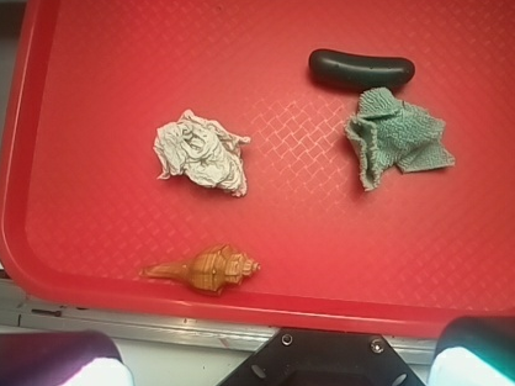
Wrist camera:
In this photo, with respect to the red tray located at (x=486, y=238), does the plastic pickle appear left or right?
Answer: left
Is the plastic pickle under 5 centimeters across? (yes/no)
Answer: yes
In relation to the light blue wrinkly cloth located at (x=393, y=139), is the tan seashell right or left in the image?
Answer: left
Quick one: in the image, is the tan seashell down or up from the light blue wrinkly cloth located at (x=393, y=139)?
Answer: down
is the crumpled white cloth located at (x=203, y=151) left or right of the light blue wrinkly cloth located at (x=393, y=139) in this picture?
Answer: left
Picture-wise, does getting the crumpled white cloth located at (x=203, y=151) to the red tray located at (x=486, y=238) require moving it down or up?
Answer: down
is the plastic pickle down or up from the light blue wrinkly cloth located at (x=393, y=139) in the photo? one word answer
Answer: up
